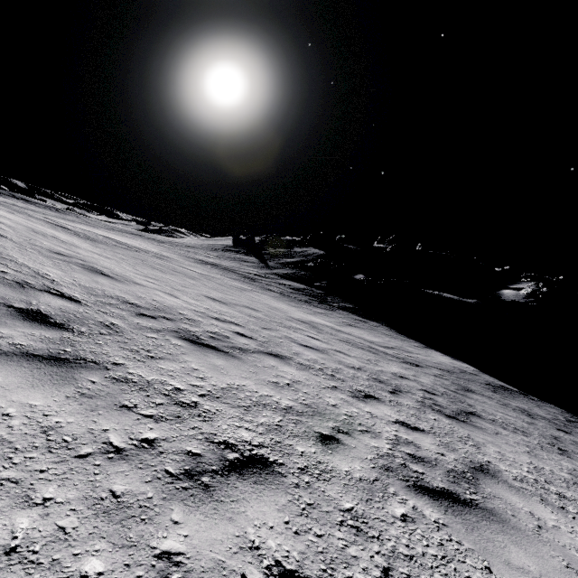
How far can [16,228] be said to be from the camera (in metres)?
8.60

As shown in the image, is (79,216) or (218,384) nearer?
(218,384)

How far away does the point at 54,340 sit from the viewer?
3369 mm

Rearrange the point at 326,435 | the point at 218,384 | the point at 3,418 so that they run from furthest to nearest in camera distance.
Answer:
the point at 218,384 → the point at 326,435 → the point at 3,418

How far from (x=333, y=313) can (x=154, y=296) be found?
48.8ft

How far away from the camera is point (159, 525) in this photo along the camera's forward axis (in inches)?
66.7

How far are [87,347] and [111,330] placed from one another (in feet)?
2.66

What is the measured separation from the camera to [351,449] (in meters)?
3.53

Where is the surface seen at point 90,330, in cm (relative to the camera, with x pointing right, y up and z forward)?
(-278, -58, 405)

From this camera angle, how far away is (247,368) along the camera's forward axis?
497 cm

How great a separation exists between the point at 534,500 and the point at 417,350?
13.8m

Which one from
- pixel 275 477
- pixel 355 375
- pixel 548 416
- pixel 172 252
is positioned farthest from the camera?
pixel 172 252

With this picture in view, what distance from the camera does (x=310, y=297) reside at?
2506 cm

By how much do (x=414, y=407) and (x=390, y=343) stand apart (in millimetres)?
10882

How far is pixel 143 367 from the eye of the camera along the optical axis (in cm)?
358

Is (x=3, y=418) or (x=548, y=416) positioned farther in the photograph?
(x=548, y=416)

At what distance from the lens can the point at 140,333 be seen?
470 cm

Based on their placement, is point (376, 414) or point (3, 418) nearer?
point (3, 418)

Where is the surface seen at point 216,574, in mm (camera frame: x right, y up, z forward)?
(-392, -1540, 1557)

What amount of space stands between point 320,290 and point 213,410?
84.7 feet

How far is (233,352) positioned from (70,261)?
528 cm

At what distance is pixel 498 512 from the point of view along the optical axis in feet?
10.9

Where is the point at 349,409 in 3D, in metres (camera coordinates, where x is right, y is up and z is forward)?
(1.03, -2.03, 4.87)
